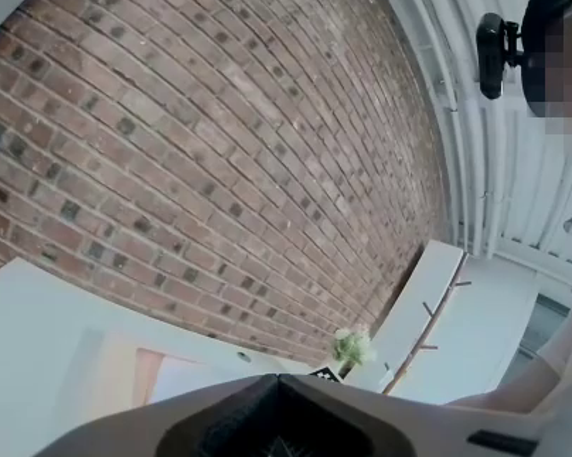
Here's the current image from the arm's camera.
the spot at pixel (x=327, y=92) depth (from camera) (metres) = 0.72
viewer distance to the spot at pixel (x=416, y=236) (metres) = 1.44
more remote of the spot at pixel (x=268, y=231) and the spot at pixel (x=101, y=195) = spot at pixel (x=268, y=231)
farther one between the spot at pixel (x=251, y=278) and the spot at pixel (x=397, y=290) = spot at pixel (x=397, y=290)
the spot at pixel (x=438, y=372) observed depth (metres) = 1.55
